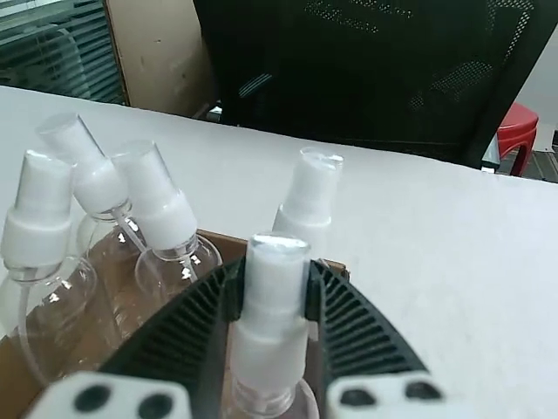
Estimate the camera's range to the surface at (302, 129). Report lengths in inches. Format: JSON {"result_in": 24.9}
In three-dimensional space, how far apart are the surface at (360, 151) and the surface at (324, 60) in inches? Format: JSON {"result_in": 6.2}
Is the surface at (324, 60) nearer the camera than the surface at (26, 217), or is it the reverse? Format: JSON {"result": "surface at (26, 217)"}
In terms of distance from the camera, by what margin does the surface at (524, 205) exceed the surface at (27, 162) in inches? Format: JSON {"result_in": 9.1}
